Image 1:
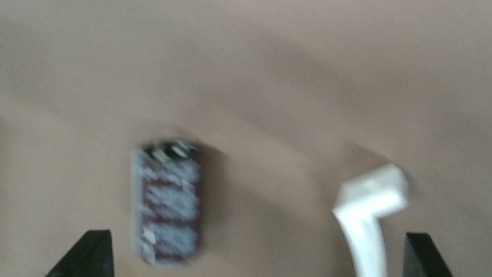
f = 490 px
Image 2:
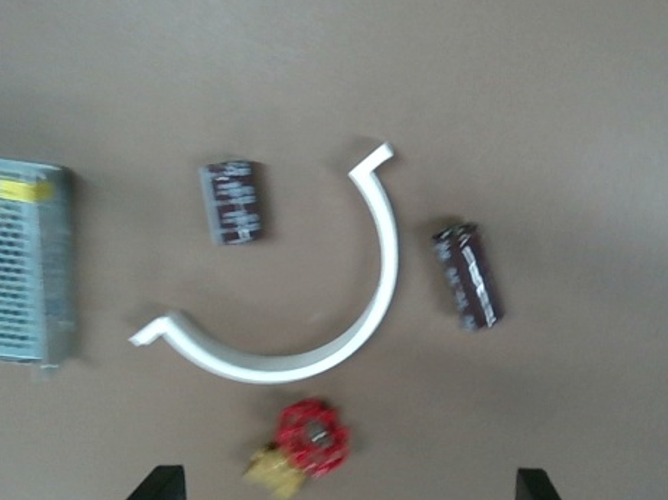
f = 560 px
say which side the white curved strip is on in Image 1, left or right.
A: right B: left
A
